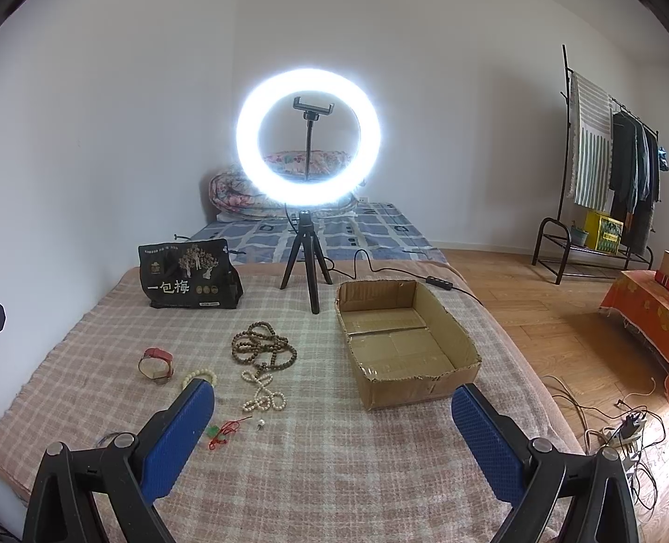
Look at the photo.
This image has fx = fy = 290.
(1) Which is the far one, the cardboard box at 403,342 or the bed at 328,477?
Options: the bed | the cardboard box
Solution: the cardboard box
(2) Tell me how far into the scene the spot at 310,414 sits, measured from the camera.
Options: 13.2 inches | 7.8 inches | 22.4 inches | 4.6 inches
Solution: 13.2 inches
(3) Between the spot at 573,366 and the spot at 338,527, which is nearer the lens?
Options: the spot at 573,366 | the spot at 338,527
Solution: the spot at 338,527
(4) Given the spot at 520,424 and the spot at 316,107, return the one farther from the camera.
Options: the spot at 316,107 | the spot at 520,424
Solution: the spot at 316,107
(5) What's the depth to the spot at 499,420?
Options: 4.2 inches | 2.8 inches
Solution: 2.8 inches
